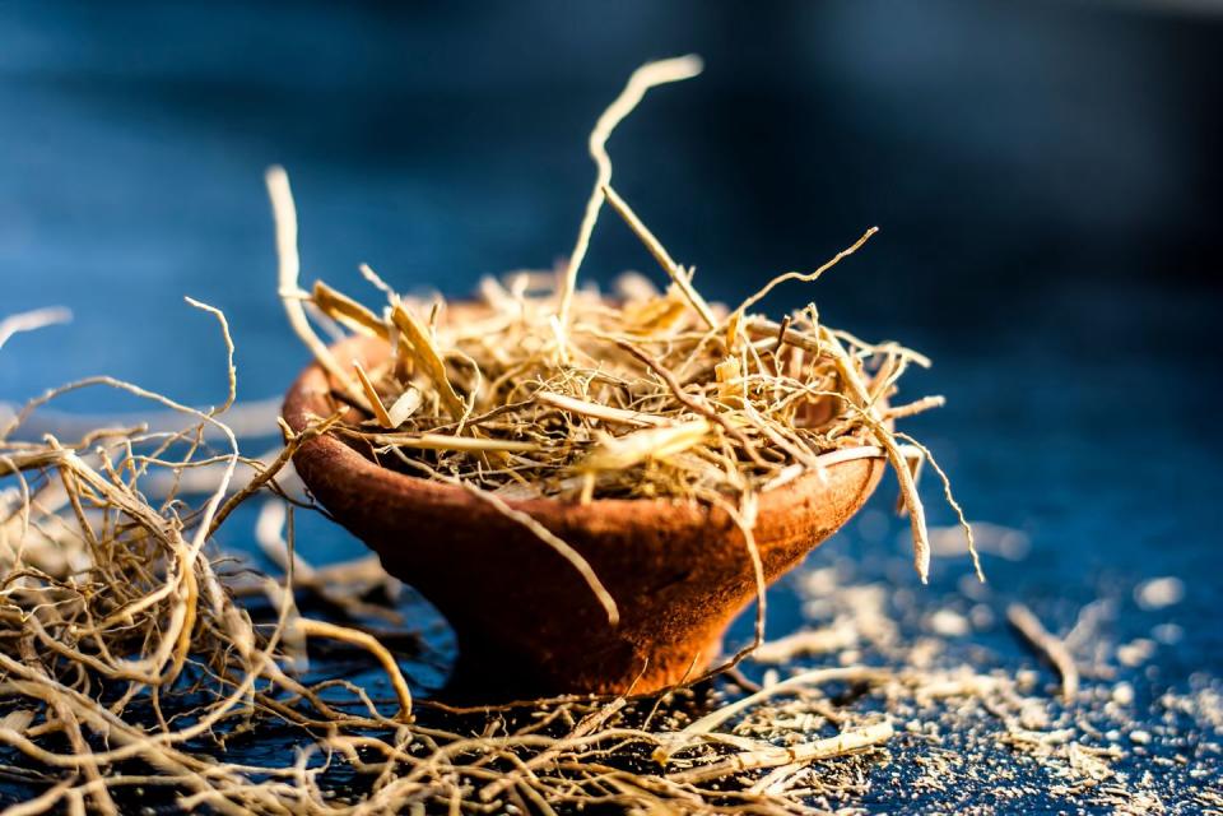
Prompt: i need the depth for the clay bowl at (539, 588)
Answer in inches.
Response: About 8.9 inches.

